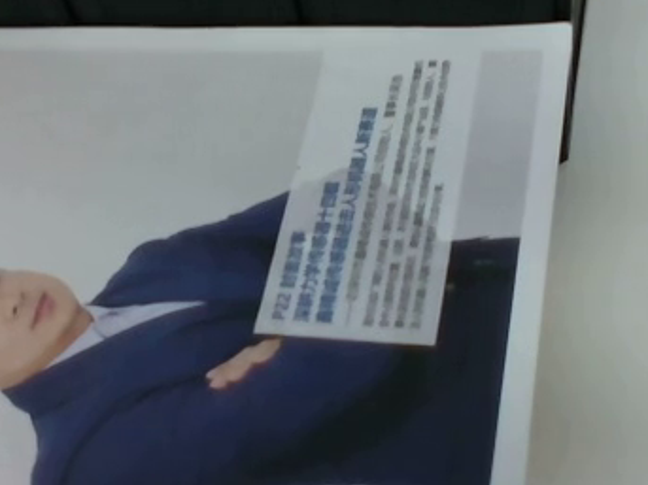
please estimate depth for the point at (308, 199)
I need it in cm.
~34.4 cm
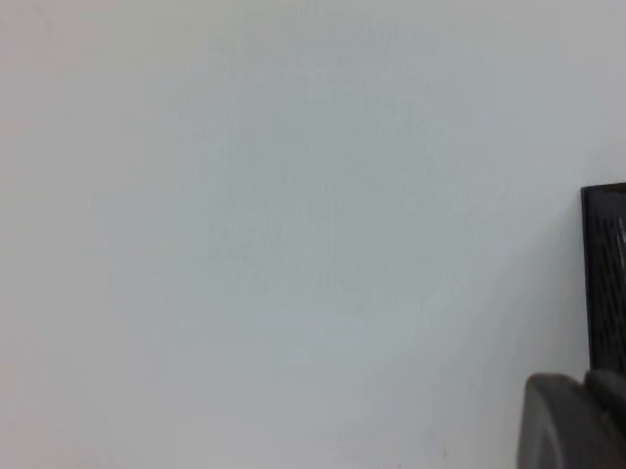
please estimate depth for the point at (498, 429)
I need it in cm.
~62.3 cm
